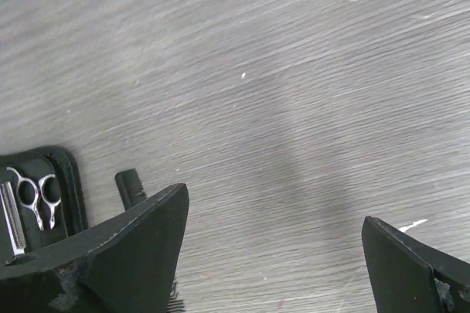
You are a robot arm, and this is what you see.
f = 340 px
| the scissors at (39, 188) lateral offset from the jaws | 21 cm to the left |
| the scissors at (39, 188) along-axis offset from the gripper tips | 10 cm |
